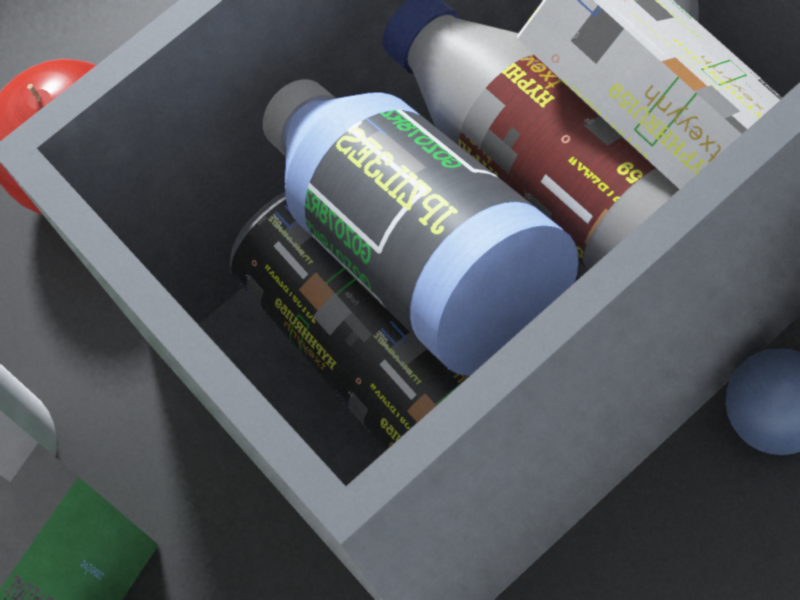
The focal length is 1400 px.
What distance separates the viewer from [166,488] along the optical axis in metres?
0.618

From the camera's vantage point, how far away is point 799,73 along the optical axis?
612mm

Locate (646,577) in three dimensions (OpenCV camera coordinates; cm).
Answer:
(9.9, 11.2, 56.5)

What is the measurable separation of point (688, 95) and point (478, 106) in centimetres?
8.0

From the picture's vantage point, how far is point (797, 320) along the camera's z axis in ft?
1.972

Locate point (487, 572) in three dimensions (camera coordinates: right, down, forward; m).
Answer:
(0.034, 0.105, 0.539)

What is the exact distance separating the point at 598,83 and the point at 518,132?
1.40 inches

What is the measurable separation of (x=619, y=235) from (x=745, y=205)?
0.046 metres

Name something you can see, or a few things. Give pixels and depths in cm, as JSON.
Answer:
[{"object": "ball", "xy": [767, 401], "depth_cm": 54.6}]

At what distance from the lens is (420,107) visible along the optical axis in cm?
65.3

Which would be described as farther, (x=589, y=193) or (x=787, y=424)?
(x=787, y=424)

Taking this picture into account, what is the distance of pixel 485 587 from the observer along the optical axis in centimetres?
55.1

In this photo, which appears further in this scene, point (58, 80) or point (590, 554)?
point (58, 80)

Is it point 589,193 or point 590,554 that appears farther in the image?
point 590,554

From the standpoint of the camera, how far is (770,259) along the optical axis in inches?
20.42

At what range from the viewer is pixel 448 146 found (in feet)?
1.614

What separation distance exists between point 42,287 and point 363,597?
224 mm

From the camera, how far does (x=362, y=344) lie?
527 millimetres
